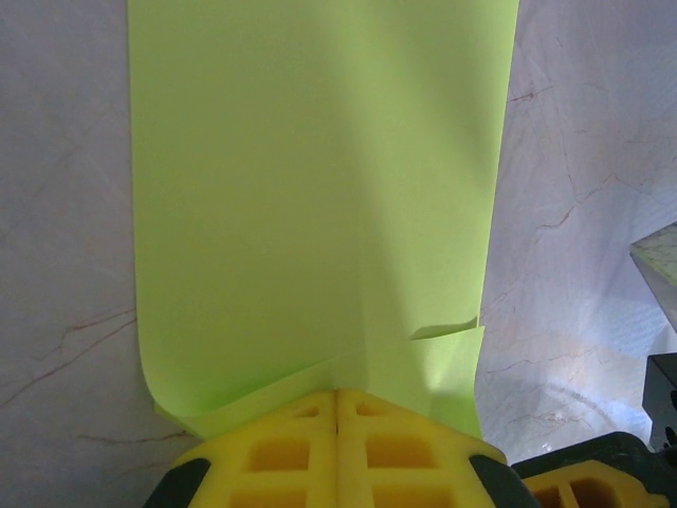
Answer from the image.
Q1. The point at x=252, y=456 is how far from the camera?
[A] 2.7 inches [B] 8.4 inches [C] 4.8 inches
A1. [A] 2.7 inches

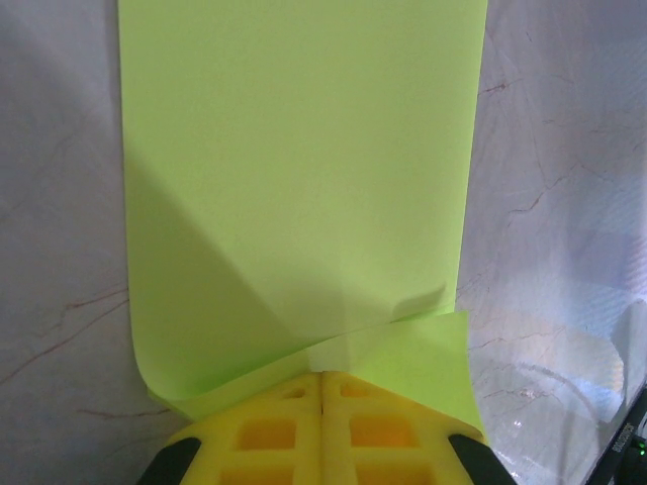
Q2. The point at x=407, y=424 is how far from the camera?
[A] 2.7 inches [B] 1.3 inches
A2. [A] 2.7 inches

